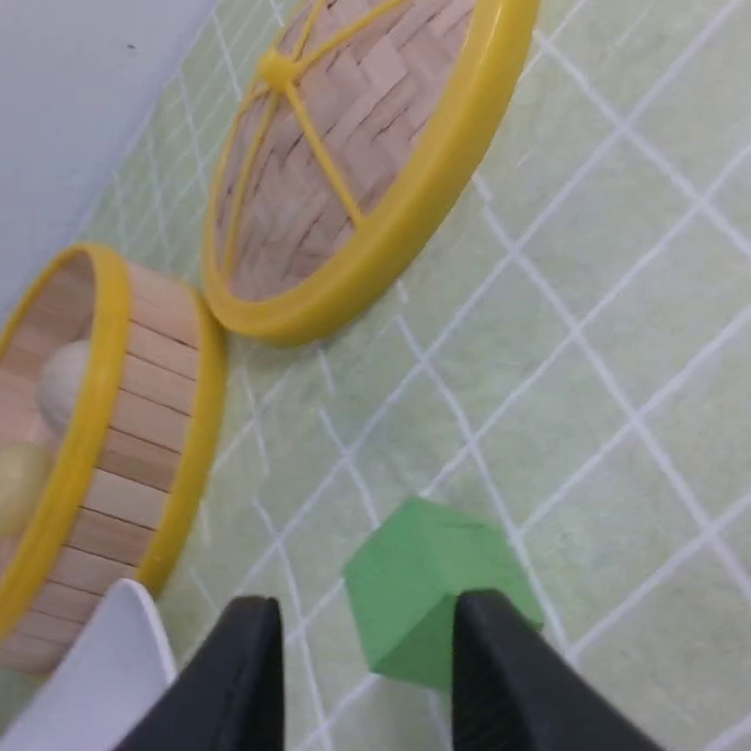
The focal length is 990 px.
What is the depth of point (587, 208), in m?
0.27
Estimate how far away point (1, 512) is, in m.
0.42
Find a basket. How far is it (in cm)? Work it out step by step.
Position in the image: (129, 534)
Endpoints: (1, 665), (154, 272)
Span in the image = sqrt((154 - 1)^2 + (665 - 272)^2) = 422 px
Real span ≈ 17.1 cm
Distance = focal length * real span / span in the image = 990 * 17.1 / 422 = 40.1 cm
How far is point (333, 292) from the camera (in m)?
0.33
